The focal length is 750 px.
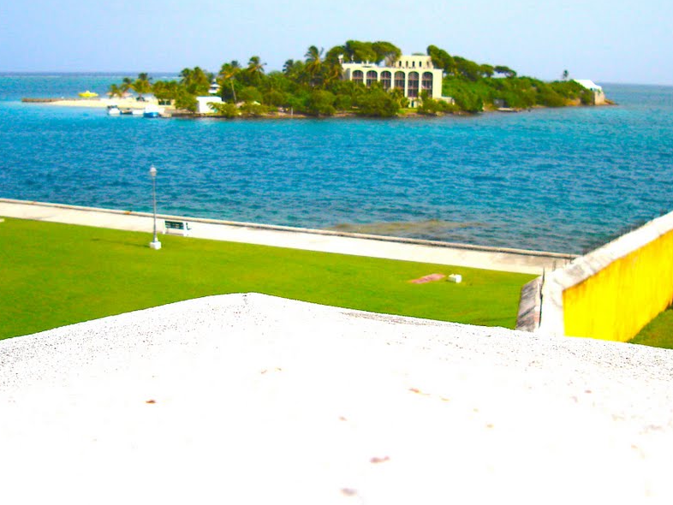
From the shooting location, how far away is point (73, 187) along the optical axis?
54957mm

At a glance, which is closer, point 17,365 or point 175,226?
point 17,365

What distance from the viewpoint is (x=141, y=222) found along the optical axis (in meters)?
27.1

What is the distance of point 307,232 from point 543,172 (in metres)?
47.5

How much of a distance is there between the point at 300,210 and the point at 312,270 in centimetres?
2705

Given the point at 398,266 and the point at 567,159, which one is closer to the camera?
the point at 398,266

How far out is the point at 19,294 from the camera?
1611 centimetres

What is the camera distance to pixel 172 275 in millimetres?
18506

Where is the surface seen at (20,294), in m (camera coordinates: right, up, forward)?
(-6.75, -0.89, 16.11)

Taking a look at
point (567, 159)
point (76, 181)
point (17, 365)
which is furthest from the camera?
point (567, 159)

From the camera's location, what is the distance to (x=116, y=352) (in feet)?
17.1

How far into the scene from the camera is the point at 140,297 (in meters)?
16.2

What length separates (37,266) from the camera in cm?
1900

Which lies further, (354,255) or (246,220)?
(246,220)

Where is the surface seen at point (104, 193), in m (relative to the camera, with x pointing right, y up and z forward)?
(-16.16, 4.08, 52.22)

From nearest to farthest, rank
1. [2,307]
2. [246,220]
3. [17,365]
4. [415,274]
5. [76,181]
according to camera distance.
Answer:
[17,365]
[2,307]
[415,274]
[246,220]
[76,181]

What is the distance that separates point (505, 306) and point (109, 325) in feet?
35.4

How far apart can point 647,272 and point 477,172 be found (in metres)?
53.9

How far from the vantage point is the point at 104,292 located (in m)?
16.5

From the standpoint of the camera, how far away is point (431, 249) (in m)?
22.9

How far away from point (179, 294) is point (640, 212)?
40137 mm

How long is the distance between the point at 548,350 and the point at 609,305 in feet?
23.0

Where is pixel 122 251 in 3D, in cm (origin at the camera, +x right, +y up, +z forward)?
(-608, 4, 2144)
